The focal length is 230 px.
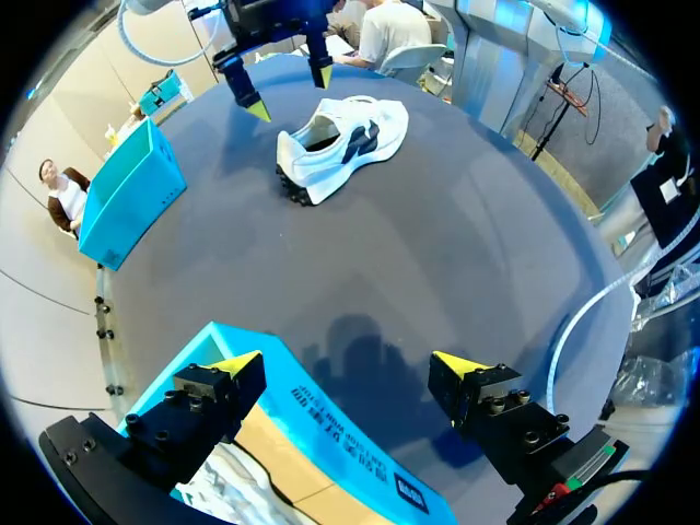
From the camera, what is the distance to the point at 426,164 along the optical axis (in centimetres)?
37.8

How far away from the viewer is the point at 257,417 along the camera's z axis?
25.1cm

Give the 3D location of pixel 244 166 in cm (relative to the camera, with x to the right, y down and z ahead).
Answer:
(-21.6, -21.0, 41.5)

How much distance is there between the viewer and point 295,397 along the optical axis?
186 mm

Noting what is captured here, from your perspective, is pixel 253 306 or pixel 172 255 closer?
pixel 253 306

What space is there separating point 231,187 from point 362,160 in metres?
0.259

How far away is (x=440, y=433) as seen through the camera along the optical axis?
231mm

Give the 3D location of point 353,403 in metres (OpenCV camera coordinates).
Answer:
(0.007, 0.172, 0.258)

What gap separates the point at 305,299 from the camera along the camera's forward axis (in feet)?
1.019

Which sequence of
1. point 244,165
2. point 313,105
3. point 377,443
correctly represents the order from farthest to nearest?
point 313,105 → point 244,165 → point 377,443

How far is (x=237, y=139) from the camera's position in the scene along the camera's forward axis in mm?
457

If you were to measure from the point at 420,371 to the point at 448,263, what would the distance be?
0.512ft

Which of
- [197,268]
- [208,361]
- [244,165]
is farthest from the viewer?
[244,165]

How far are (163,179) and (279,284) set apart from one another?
37.1cm

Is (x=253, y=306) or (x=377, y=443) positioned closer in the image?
(x=377, y=443)

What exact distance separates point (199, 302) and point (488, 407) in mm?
394

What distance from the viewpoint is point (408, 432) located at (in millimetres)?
237

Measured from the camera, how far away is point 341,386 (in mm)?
267

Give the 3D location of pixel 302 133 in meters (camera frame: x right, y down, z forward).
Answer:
(-0.071, -0.208, 0.312)

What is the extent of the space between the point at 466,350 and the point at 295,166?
0.342m

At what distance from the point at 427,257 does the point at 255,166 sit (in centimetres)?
36.7

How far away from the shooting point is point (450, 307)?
290mm
